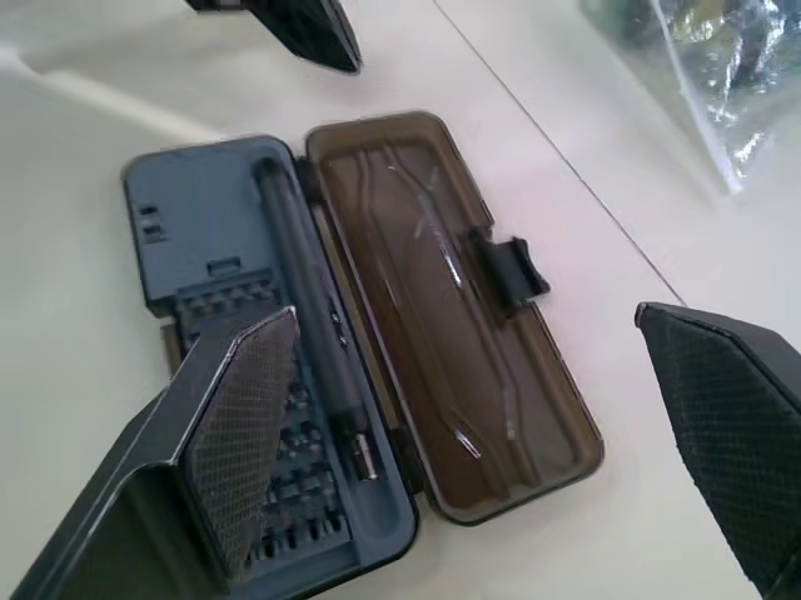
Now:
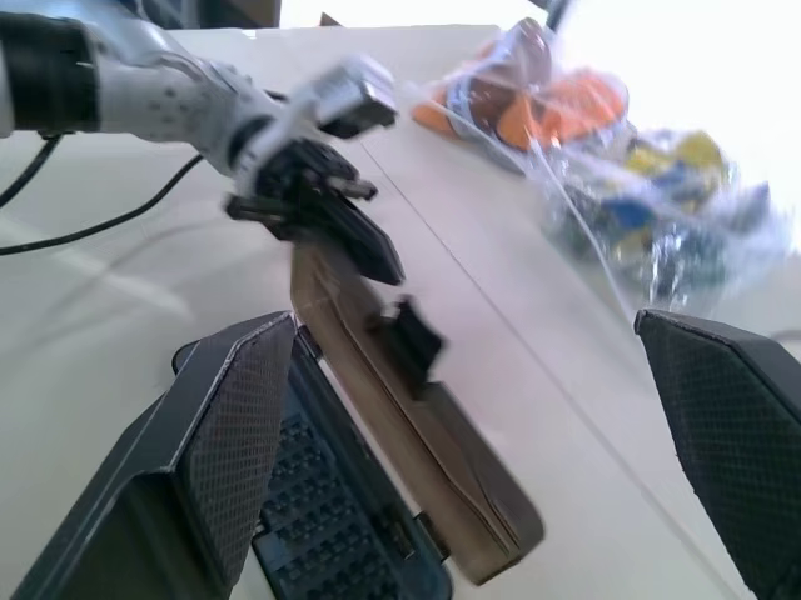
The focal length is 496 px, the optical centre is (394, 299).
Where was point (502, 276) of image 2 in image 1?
[531, 65]
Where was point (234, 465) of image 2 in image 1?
on the gripper
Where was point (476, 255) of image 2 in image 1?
[498, 38]
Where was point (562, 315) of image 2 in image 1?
[605, 113]
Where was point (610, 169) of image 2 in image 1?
out of view
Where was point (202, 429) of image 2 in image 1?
on the gripper
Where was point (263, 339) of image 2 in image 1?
on the gripper
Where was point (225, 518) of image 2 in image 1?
on the gripper
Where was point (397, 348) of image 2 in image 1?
moved
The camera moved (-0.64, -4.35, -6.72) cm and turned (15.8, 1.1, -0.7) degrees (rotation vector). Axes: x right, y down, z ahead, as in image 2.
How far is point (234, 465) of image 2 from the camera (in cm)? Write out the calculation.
In image 1: it moves with the camera, so can't triangulate
Depth by eye ≈ 7.0 cm
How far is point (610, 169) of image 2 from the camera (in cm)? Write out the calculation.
In image 1: out of view, so can't triangulate
Depth by eye ≈ 50.9 cm
